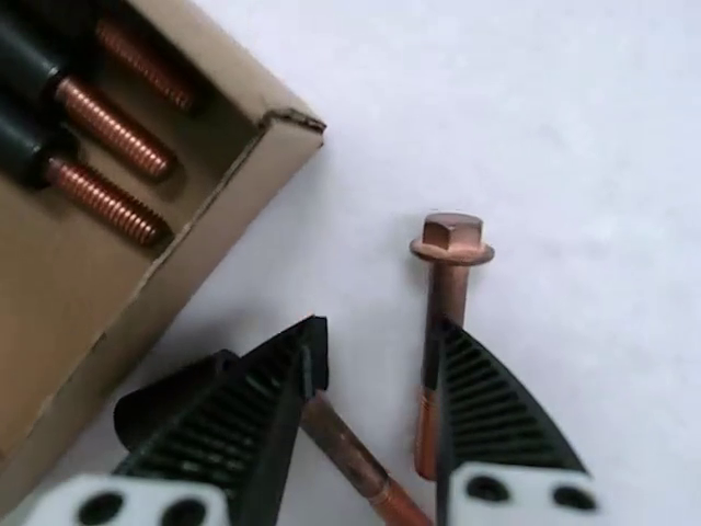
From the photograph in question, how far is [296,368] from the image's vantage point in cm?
11.4

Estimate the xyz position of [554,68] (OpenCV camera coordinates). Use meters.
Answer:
(0.049, -0.047, 0.120)

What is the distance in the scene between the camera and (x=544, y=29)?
118mm

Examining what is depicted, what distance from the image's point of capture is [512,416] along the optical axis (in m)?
0.092

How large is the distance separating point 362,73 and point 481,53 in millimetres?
29

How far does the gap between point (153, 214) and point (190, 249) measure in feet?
0.136

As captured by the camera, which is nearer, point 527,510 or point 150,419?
point 527,510

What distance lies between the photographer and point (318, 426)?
13.3 centimetres

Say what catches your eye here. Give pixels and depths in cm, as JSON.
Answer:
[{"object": "open-topped brown cardboard box", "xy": [207, 236], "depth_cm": 9.8}, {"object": "white counter", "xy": [571, 132], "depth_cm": 12.3}]

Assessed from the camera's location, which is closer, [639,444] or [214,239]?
[214,239]

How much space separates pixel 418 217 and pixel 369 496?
0.258 ft

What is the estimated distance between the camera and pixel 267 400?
102mm

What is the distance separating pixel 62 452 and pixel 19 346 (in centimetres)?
3.4

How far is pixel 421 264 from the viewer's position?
13.3 cm

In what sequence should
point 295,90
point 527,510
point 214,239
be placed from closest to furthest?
point 527,510 → point 214,239 → point 295,90

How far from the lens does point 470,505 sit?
7.0cm

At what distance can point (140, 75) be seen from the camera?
11.8cm

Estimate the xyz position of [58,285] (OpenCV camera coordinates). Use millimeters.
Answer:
(-82, 7, 140)
